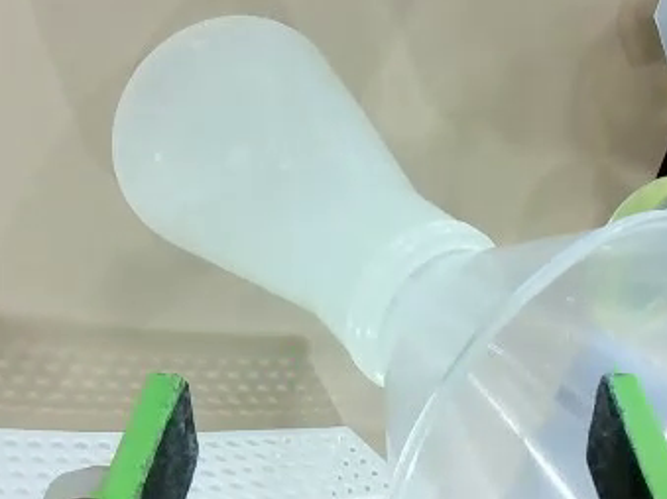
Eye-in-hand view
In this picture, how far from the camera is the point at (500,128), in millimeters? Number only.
382
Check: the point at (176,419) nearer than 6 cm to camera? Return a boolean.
false
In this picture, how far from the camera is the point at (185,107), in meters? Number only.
0.272
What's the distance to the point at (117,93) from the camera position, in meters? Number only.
0.278
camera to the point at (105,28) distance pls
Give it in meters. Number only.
0.265
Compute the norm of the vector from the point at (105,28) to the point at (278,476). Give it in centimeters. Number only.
23.4
